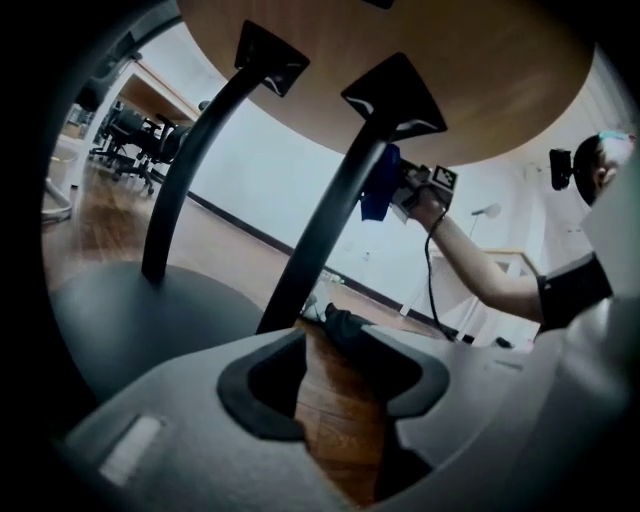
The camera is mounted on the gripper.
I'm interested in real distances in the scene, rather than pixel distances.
[INFO] d(point (238, 226), point (201, 151)): 1.41 m
[INFO] depth reading for point (238, 226): 1.52 m
[INFO] distance from camera to point (328, 330): 0.53 m
[INFO] camera-to-point (401, 140) distance: 0.39 m
[INFO] point (261, 207) depth estimate: 1.49 m
[INFO] point (201, 151) depth estimate: 0.27 m
